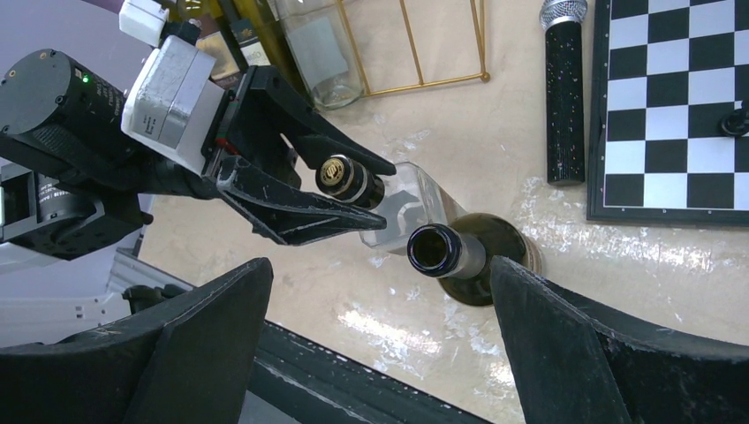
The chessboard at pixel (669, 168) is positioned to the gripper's right.
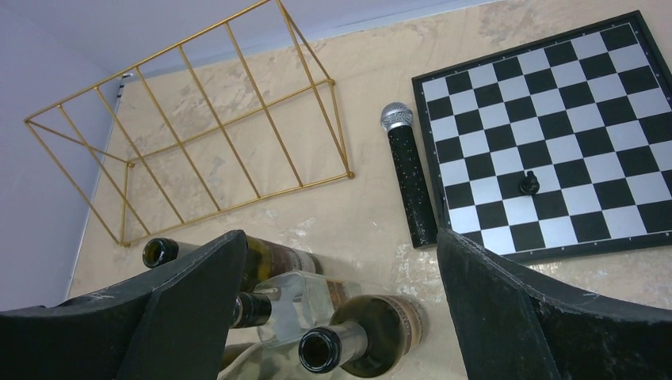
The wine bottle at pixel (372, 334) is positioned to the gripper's right.
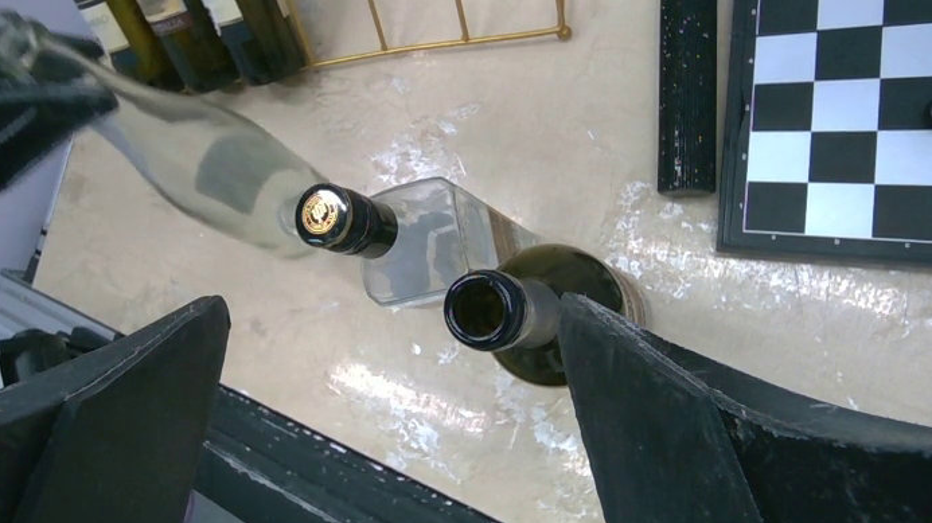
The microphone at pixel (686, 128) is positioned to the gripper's right.
